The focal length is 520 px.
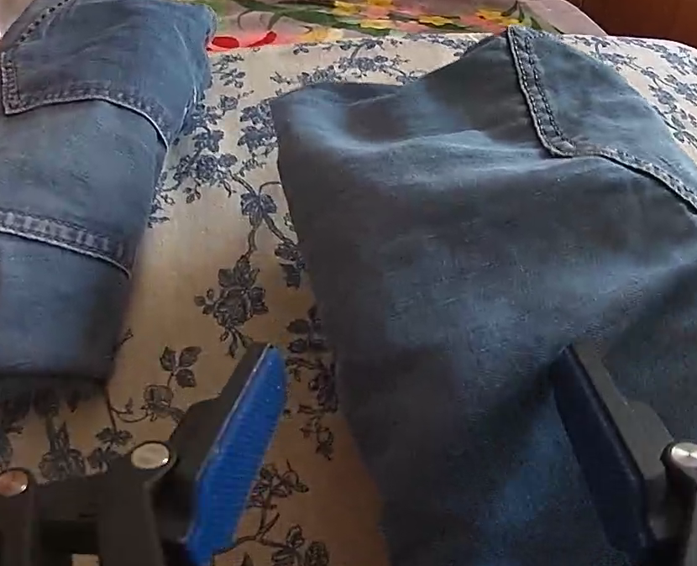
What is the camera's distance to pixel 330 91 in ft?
0.641

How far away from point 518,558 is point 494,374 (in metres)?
0.045

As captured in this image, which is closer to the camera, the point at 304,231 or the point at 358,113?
the point at 304,231

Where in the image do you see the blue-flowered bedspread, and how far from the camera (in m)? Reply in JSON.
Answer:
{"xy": [260, 180], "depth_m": 0.262}

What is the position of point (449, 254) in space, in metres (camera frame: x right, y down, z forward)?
(0.027, -0.007, 0.136)

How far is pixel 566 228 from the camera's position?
13.5 cm

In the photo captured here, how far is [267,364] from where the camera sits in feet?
0.370

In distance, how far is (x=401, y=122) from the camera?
0.175 m

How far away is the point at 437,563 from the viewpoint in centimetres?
10.7

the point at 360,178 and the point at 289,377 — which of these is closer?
the point at 360,178

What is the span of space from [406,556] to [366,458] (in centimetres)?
2.8

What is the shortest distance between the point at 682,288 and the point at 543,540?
79mm

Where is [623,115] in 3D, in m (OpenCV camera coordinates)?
(0.104, -0.063, 0.169)

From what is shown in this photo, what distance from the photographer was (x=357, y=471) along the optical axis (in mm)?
166

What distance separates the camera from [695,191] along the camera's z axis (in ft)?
0.465

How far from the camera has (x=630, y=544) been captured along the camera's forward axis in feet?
0.207

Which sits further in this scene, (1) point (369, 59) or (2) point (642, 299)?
(1) point (369, 59)

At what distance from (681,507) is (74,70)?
0.278m
